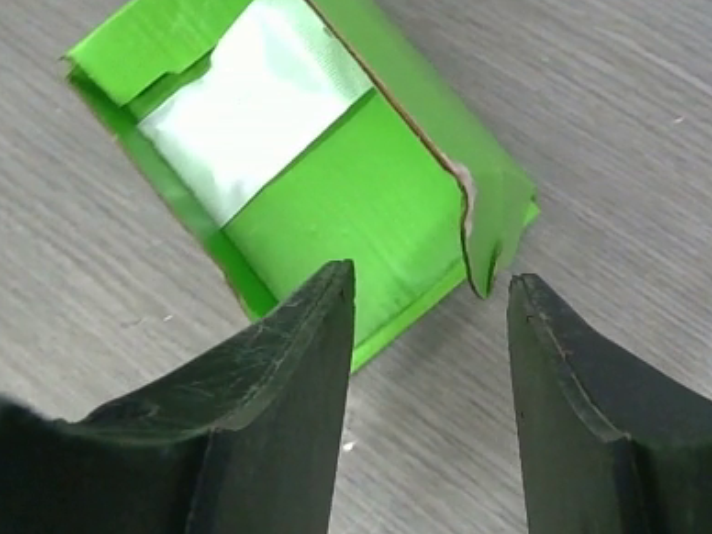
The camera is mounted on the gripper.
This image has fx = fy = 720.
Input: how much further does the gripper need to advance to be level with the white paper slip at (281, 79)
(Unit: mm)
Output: 96 millimeters
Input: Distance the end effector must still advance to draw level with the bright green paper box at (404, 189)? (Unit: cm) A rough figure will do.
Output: 6 centimeters
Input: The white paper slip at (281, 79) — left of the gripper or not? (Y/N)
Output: Y
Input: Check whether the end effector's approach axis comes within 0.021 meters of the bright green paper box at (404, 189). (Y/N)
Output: N
